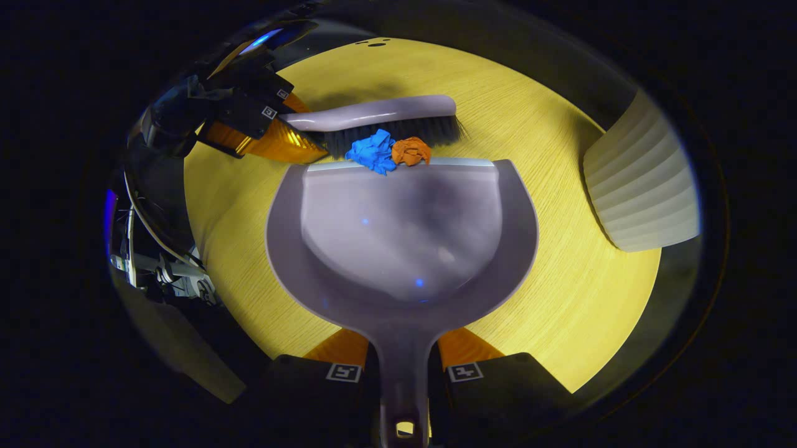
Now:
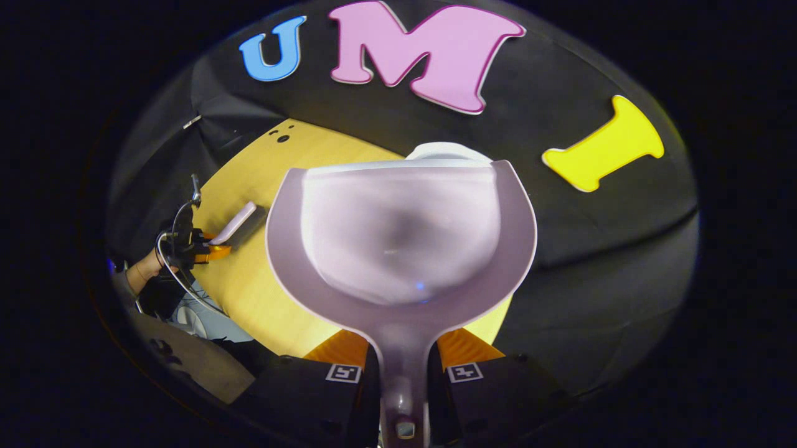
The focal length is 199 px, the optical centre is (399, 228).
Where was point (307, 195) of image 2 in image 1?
moved
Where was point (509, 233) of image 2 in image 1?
moved
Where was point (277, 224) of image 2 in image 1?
moved
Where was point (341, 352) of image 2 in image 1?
on the gripper
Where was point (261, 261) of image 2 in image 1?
hidden
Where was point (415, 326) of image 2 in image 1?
moved
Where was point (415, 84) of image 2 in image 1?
out of view
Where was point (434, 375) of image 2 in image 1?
on the gripper
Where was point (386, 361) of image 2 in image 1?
on the gripper
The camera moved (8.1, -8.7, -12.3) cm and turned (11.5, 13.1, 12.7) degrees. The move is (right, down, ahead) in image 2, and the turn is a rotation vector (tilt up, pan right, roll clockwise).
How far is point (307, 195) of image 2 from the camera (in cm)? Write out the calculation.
Same point in image 1: it moved, so can't triangulate
Depth by eye ≈ 17.0 cm
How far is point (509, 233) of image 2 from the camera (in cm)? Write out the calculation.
Same point in image 1: it moved, so can't triangulate
Depth by eye ≈ 14.5 cm
